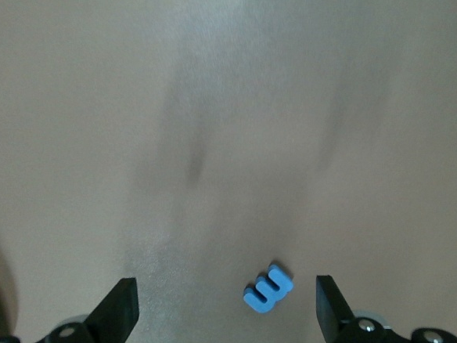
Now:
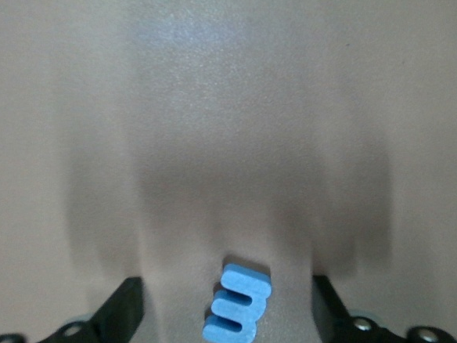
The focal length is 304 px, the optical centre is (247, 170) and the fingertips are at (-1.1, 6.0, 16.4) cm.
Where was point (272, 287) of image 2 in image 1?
[293, 286]
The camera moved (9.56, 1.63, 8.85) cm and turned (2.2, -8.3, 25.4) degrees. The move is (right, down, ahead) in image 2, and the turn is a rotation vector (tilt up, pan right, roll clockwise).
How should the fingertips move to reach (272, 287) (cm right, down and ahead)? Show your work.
Same point in image 1: (293, 286)
Lens distortion: small
With the camera's turn undone = (293, 286) rotated by (-2.2, 8.3, -25.4) degrees = (391, 262)
Parallax in x = 391 - 272 = 119 px
Pixels from centre = 391 - 247 = 144 px
Depth = (focal length × move right - pixels from centre × move ahead) / parallax = (304 × 9.56 - 144 × 8.85) / 119 = (2906.24 - 1274.4) / 119 = 1631.84 / 119 = 13.7 cm
Right of the camera = (x - centre x) × depth / focal length = (272 - 247) × 13.7 / 304 = 1.1 cm
Down from the camera = (y - centre y) × depth / focal length = (287 - 170) × 13.7 / 304 = 5.3 cm
From the fingertips = (right, down, depth) - fingertips = (1.1, 5.3, 13.7) - (-1.1, 6.0, 16.4) = (2.2, -0.7, -2.7) cm
Between the fingers? maybe
